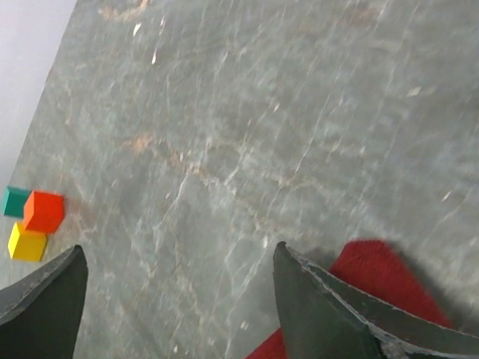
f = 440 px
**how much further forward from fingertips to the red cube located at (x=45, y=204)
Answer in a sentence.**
The approach-axis offset between the TCP and the red cube located at (x=45, y=204) is 0.148 meters.

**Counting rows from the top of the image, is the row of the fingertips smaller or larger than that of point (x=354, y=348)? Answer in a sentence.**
The row number is smaller for the fingertips.

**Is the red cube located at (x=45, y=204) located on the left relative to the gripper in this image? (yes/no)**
Yes.

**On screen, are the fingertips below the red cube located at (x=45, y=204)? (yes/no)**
Yes.

